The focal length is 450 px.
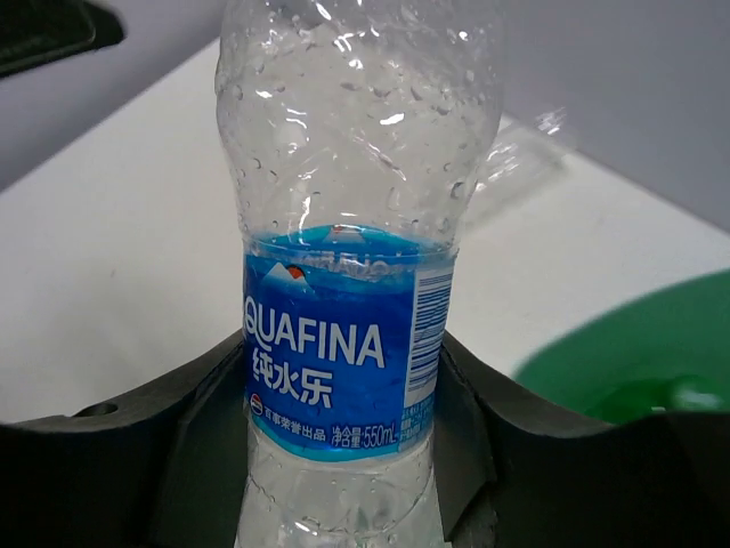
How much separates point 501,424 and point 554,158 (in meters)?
0.545

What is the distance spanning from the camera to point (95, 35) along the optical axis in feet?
0.460

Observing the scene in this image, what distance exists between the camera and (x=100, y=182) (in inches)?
24.35

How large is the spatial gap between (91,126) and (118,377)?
0.445 meters

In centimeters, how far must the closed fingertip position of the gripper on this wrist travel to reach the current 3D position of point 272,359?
5.3

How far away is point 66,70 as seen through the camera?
63.6 cm

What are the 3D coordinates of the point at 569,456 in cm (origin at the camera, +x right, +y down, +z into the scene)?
(2.1, 1.8, 4.5)

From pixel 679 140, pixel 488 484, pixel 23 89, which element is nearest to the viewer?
pixel 488 484

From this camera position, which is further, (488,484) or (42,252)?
(42,252)

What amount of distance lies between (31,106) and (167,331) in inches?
16.42

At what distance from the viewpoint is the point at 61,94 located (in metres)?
0.647

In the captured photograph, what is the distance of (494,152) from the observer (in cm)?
55.5

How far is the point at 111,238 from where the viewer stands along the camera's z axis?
571 millimetres

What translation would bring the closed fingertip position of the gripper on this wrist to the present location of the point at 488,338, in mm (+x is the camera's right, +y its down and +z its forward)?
(131, 42, 304)

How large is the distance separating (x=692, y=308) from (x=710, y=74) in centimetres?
29.2

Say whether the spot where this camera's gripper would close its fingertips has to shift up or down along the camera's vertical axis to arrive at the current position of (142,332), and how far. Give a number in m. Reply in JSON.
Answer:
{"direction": "down", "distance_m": 0.042}

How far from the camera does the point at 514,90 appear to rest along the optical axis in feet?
1.770

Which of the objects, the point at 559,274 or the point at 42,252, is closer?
the point at 559,274

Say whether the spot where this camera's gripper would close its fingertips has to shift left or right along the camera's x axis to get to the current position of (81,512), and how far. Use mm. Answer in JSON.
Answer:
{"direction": "left", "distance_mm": 30}

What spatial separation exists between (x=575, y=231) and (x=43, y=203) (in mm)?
693

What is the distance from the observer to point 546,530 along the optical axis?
0.056 metres

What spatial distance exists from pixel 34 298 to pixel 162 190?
0.669ft

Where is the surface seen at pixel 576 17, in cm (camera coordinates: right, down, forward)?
(20.5, -25.5, 42.8)

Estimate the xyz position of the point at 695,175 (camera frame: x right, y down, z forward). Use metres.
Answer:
(0.337, -0.108, 0.451)

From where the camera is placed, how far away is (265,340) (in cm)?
9.9

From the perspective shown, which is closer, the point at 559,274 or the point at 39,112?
the point at 559,274

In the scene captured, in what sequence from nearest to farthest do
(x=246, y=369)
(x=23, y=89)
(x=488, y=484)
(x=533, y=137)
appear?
(x=488, y=484)
(x=246, y=369)
(x=533, y=137)
(x=23, y=89)
